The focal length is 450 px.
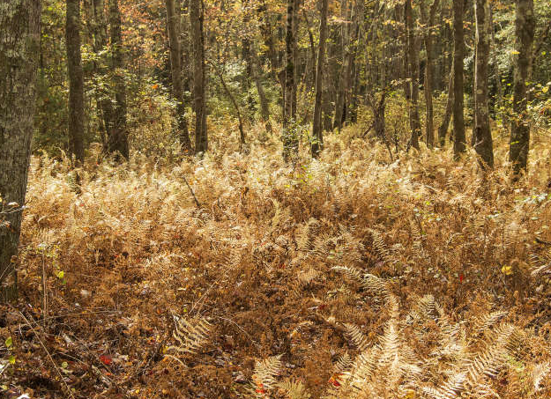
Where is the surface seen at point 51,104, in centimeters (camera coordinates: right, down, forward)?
(-636, -272, 1298)

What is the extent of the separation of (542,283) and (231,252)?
3.44 meters

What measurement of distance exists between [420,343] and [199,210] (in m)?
3.91

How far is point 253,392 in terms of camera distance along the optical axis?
336 centimetres

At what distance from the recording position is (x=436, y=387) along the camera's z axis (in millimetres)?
3493

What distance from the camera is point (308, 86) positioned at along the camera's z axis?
2259 cm

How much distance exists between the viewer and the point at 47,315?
4.19 m

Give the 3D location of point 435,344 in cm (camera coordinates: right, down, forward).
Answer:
(143, 130, 400)

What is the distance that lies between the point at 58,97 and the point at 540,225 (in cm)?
1255

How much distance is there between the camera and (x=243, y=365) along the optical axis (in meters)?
4.11

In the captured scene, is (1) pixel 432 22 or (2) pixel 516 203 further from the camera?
(1) pixel 432 22

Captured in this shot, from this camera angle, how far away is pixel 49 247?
16.1 ft

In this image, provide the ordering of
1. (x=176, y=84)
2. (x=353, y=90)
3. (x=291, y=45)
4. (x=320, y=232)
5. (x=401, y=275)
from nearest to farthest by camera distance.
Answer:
(x=401, y=275)
(x=320, y=232)
(x=291, y=45)
(x=176, y=84)
(x=353, y=90)

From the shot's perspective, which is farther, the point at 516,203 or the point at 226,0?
the point at 226,0

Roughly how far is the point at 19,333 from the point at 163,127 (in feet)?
34.9

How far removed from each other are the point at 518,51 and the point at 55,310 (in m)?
7.63

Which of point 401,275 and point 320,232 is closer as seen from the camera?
point 401,275

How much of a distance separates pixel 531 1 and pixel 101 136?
421 inches

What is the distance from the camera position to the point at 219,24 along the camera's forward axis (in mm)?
18316

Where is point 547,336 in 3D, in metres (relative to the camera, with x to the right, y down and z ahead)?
(2.50, 1.26, 4.07)

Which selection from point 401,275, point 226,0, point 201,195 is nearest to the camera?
point 401,275

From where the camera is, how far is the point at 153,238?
614cm

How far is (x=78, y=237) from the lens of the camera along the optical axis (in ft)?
18.5
